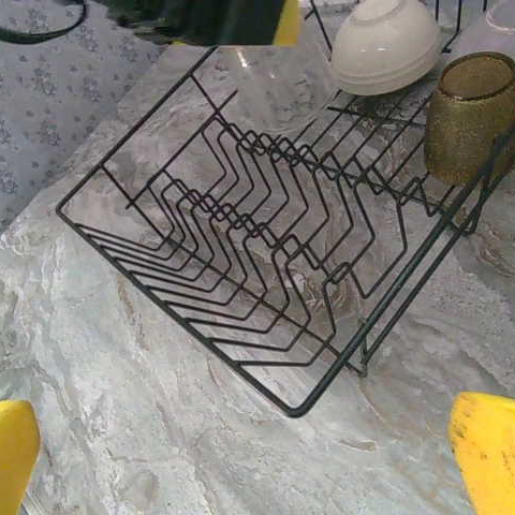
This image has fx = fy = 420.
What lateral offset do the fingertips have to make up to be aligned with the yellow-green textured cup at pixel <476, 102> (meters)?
0.163 m right, more or less.
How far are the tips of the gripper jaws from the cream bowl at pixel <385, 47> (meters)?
It's 0.424 m.
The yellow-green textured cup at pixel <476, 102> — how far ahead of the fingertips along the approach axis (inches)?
It's 9.2 in.
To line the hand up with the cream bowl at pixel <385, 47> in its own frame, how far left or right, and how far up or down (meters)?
The gripper should go 0.145 m right and 0.085 m up.
